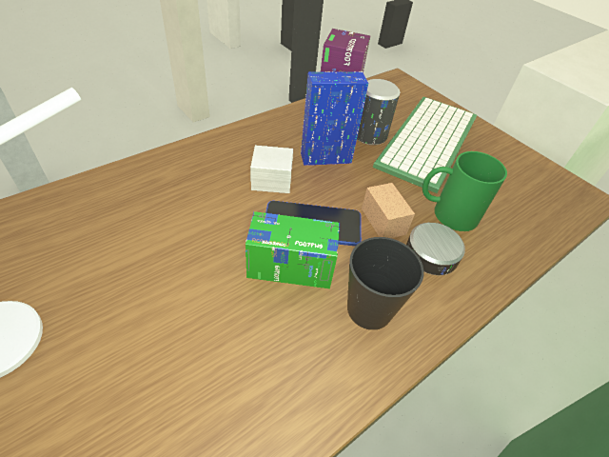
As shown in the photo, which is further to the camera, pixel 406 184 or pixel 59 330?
pixel 406 184

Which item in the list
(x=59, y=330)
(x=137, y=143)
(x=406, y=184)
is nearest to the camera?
(x=59, y=330)

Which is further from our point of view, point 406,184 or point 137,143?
point 137,143

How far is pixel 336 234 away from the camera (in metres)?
0.56

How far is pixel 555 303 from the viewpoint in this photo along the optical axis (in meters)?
1.73

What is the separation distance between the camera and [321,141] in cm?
73.9

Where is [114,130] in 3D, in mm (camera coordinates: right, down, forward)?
(-1061, -545, 2274)

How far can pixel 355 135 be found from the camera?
29.20 inches

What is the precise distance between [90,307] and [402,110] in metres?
0.75

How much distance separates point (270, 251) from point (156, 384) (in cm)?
21.0

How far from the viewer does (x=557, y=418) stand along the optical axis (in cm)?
108.0

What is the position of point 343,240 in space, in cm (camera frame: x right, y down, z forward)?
(6.3, 1.9, 64.7)

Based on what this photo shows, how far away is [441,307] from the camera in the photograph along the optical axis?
587mm

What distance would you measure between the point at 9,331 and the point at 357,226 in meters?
0.50

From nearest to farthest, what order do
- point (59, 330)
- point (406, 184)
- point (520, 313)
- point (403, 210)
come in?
1. point (59, 330)
2. point (403, 210)
3. point (406, 184)
4. point (520, 313)

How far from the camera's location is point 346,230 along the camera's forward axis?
2.168ft

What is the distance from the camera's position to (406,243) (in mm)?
651

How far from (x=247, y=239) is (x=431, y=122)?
547 millimetres

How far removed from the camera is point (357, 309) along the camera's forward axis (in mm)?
527

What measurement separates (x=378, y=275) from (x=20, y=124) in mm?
443

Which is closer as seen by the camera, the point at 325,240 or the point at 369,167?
the point at 325,240

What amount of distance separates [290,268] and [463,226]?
1.036 feet

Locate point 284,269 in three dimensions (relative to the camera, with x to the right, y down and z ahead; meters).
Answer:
(-0.027, 0.058, 0.569)
